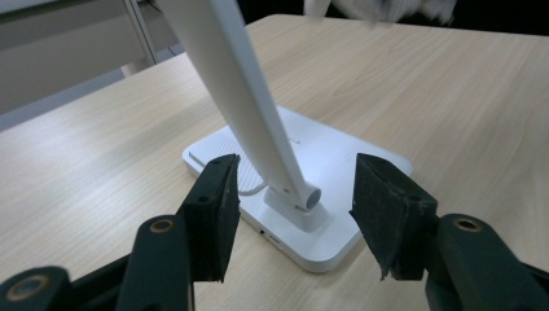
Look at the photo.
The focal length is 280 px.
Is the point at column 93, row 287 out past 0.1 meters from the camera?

no

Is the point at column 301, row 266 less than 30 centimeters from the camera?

yes

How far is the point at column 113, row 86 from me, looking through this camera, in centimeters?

Somewhere near 46.6 centimeters.

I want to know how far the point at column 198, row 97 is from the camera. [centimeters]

39.0 centimeters from the camera.

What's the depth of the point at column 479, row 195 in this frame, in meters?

The depth is 0.207 meters.

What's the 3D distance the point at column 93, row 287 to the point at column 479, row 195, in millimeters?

That's roughly 241 millimeters.

